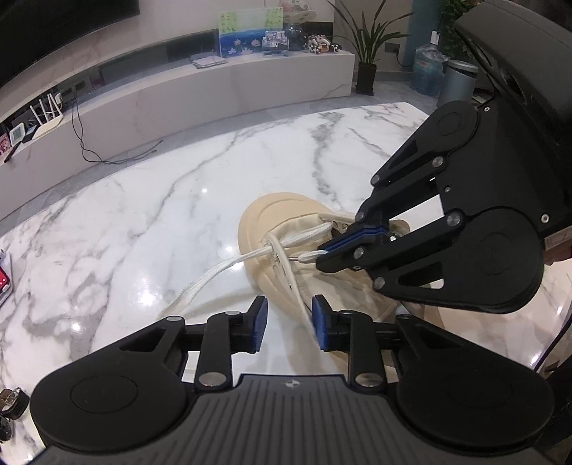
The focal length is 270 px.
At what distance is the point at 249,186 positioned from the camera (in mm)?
350

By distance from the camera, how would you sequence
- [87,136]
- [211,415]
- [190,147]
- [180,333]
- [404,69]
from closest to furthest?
1. [211,415]
2. [180,333]
3. [190,147]
4. [87,136]
5. [404,69]

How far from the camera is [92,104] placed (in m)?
0.937

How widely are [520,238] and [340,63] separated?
1670 millimetres

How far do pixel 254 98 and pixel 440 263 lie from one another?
1451mm

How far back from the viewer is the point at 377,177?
16.7 centimetres

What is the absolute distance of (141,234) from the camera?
0.297 m

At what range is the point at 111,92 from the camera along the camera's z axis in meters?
1.021

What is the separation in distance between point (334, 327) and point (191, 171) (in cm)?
34.3

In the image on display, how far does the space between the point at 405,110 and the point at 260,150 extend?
0.388m

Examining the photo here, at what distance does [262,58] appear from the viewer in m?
1.175

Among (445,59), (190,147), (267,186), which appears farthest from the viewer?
(445,59)

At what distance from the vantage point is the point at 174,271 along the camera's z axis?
10.46 inches

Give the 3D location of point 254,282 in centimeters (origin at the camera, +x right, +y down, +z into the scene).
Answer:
(-3.6, 4.4, 26.0)

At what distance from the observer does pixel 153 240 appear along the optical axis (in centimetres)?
29.1

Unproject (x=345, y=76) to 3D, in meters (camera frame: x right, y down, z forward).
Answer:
(0.346, -1.016, 1.432)

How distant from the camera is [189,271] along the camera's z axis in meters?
0.266

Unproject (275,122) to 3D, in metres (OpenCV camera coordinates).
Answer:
(-0.029, -0.217, 0.469)

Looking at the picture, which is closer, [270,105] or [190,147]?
[190,147]

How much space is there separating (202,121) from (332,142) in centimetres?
109.1

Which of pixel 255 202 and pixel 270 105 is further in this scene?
pixel 270 105

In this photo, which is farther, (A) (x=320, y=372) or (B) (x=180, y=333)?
(A) (x=320, y=372)

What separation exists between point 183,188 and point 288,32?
1.417 metres
